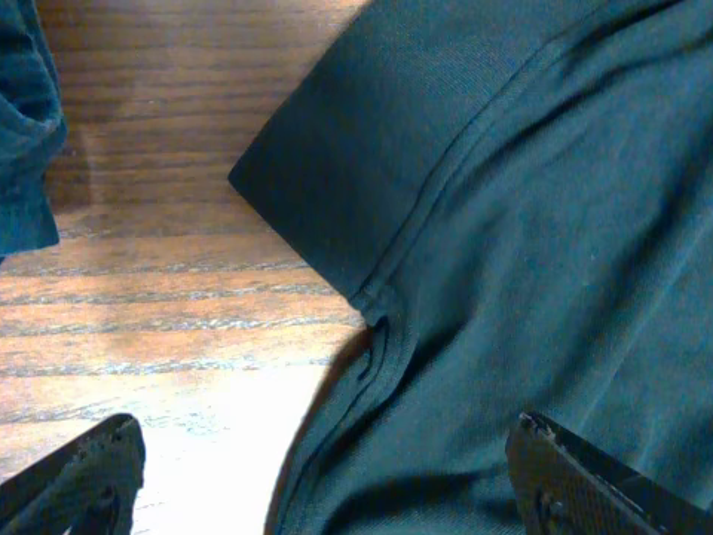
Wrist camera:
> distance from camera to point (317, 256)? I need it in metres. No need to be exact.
0.17
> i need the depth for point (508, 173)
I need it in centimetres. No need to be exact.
20
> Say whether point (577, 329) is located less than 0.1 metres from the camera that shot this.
nope
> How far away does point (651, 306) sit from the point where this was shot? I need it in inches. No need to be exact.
8
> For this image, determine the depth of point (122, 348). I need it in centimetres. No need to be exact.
16
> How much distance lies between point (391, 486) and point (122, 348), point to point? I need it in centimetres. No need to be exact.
11
